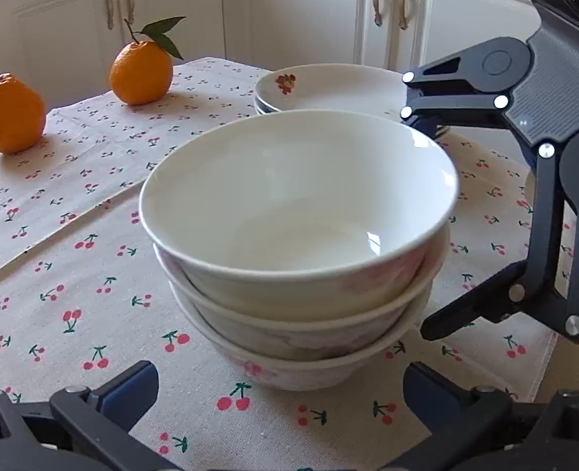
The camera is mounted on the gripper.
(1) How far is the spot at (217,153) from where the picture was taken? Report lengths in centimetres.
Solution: 17.5 centimetres from the camera.
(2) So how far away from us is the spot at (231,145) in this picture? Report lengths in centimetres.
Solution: 17.9 centimetres from the camera.
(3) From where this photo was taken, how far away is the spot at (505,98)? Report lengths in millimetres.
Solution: Maybe 160 millimetres.
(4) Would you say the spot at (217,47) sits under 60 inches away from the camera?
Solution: yes
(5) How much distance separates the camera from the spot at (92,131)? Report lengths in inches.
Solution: 14.9 inches.
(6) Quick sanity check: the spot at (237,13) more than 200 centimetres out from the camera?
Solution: no
